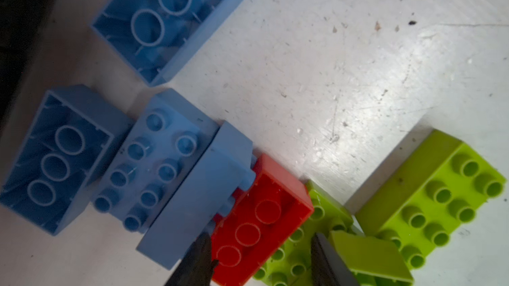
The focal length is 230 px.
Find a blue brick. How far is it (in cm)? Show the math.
Pixel: (78, 130)
Edge pixels: (27, 218), (97, 94)
Span in pixels = sqrt((97 - 27)**2 + (218 - 94)**2) = 142 px
Actual span ~ 6.7 cm
Depth = focal length * actual span / span in pixels = 230 * 6.7 / 142 = 10.9 cm
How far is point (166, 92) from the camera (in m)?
0.109
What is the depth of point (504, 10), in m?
0.107
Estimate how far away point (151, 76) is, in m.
0.096
